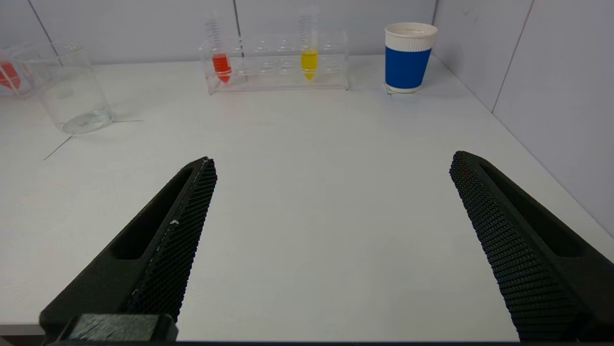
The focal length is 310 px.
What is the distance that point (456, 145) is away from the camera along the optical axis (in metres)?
0.380

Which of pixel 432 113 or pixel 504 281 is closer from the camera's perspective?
pixel 504 281

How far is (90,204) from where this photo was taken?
31.9 centimetres

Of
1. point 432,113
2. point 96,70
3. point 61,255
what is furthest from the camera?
point 96,70

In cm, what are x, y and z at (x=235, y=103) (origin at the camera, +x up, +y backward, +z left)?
(11.6, -49.4, 11.7)

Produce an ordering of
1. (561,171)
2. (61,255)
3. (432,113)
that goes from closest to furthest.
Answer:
(61,255), (561,171), (432,113)

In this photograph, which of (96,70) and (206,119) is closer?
(206,119)

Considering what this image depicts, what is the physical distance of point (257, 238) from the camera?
27.6 cm

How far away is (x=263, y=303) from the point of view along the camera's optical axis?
227 millimetres

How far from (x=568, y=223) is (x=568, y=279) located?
0.275 metres

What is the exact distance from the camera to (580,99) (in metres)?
0.292

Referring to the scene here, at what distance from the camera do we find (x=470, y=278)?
0.779 feet

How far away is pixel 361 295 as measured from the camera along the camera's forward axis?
9.05 inches

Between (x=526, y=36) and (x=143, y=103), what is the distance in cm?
54.6

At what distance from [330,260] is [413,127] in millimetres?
242

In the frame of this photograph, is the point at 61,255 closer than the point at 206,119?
Yes

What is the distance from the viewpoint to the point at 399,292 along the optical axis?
0.230 meters

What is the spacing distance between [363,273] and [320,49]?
1.778 feet

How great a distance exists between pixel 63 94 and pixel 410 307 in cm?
47.8

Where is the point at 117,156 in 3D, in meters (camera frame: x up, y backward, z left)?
(0.025, -0.387, 0.239)

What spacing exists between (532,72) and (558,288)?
37.9 centimetres

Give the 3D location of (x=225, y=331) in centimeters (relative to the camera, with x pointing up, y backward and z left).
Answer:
(-10.5, -21.2, 5.7)

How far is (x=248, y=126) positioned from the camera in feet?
1.423
